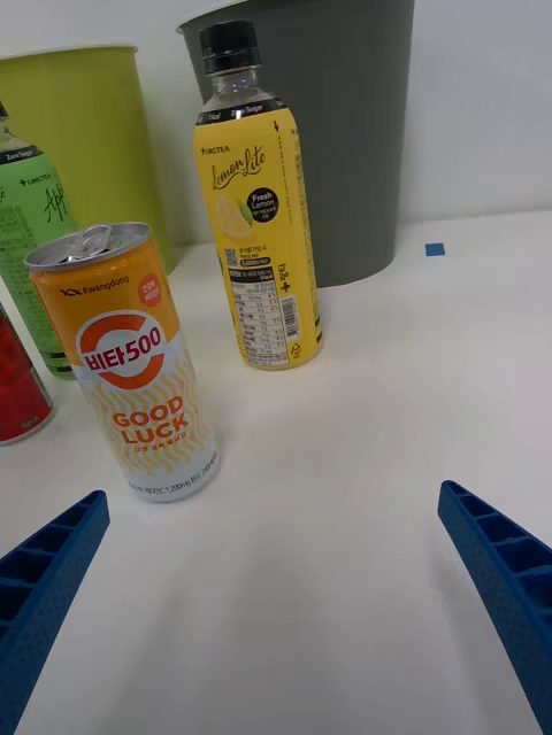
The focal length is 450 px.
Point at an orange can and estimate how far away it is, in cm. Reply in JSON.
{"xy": [114, 310], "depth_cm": 17.5}
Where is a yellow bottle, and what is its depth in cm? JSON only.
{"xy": [247, 154], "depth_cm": 24.7}
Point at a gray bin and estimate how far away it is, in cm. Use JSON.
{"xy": [345, 83], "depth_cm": 34.0}
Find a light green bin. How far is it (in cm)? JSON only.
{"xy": [92, 118], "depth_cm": 41.1}
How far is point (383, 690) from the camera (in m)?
0.15
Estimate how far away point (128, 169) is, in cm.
45.6
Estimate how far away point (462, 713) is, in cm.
14.3
